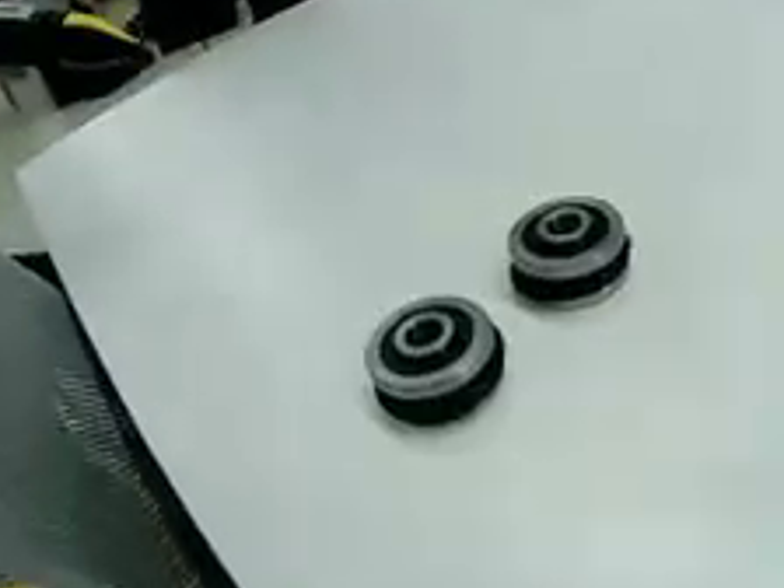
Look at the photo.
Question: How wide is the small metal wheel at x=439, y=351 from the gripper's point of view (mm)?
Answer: About 42 mm, judging by the image.

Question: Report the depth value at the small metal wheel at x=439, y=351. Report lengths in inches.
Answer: Maybe 9.0 in.

